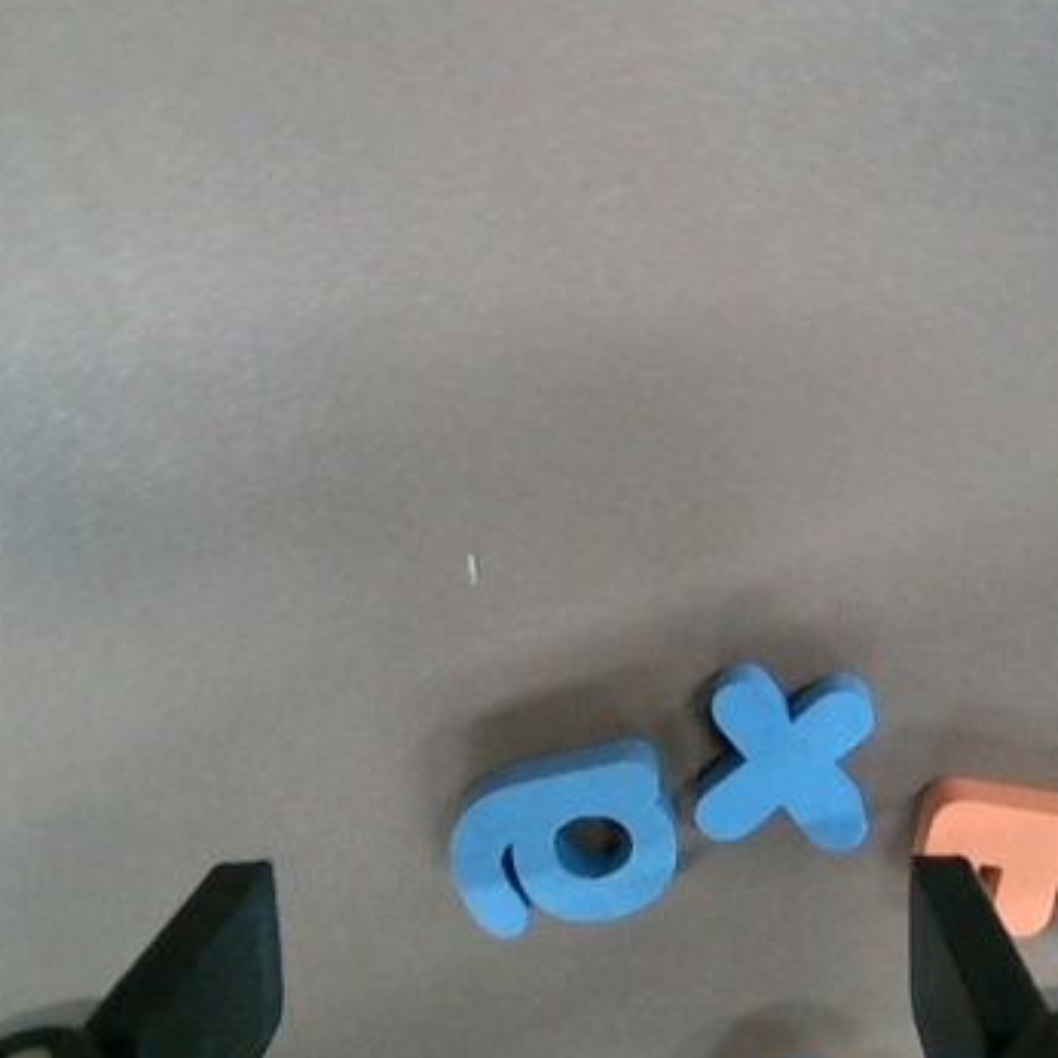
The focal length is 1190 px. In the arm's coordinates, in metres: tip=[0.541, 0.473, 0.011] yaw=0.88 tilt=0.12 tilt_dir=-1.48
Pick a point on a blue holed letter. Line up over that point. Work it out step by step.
Blue holed letter: pixel (524, 857)
Where the gripper would land: (597, 869)
Offset right in the picture ≈ -0.010 m
Offset up in the picture ≈ 0.002 m
Picture right, in the arm's axes = (cos(yaw), sin(yaw)) = (cos(0.88), sin(0.88)) = (0.637, 0.771)
Picture up, in the arm's axes = (-sin(yaw), cos(yaw)) = (-0.771, 0.637)
Move = offset right × picture right + offset up × picture up = -0.010 × (0.637, 0.771) + 0.002 × (-0.771, 0.637) = (-0.008, -0.006) m
Goal = tip + move = (0.541, 0.473) + (-0.008, -0.006) = (0.533, 0.467) m
Distance to move = √((-0.008)² + (-0.006)²) = 0.010 m
Lined up before moving (within 0.02 m)? 0.010 < 0.02, so yes
